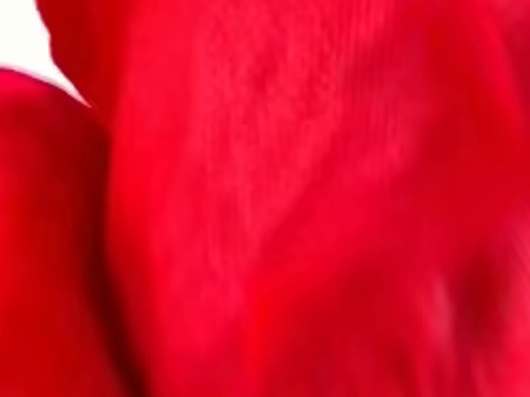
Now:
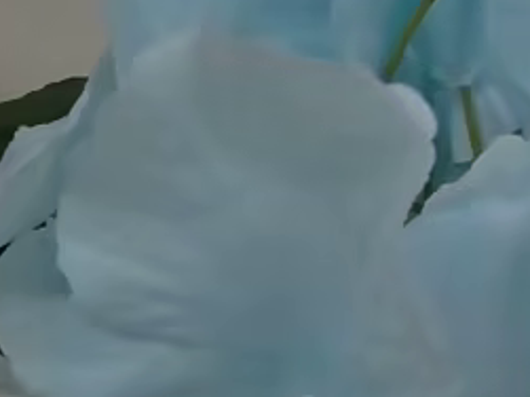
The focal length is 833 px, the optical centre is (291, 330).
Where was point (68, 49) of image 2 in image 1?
out of view
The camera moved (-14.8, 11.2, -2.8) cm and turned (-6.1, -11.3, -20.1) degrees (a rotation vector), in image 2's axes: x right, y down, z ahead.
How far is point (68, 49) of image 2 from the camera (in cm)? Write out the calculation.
Same point in image 1: out of view, so can't triangulate
Estimated depth ≈ 18.2 cm
